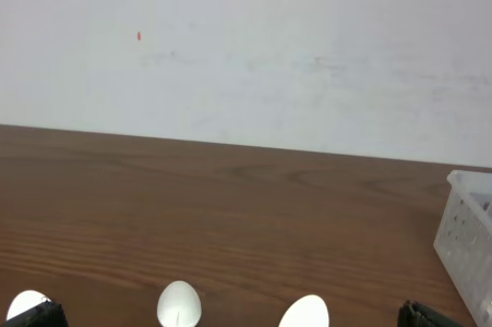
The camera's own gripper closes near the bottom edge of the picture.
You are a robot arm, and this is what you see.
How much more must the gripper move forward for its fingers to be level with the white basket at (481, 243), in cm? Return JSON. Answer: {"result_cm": 18}
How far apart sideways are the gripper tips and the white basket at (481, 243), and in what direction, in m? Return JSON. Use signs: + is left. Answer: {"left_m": -0.22}
